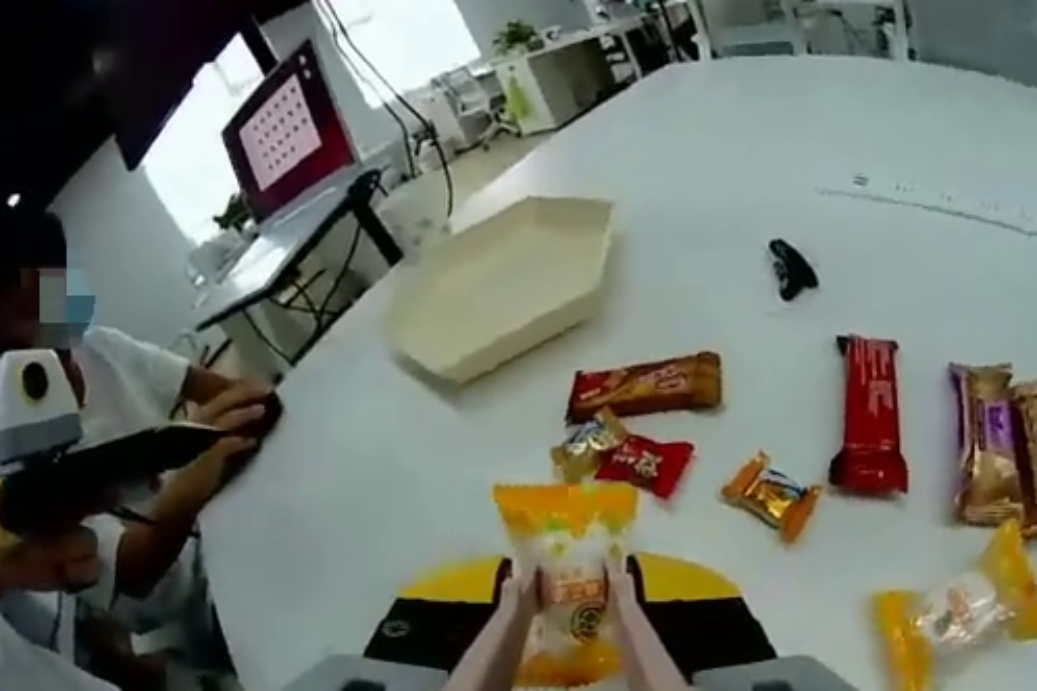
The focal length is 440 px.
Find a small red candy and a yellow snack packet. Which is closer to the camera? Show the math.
Small red candy: at (650, 463), depth ≈ 19.5 cm
Yellow snack packet: at (571, 525), depth ≈ 13.8 cm
Depths: 13.8 < 19.5
Answer: yellow snack packet
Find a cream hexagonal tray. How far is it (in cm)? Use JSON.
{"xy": [515, 279], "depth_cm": 36.8}
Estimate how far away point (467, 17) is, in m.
3.997
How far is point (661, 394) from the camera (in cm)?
22.2
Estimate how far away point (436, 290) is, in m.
0.399
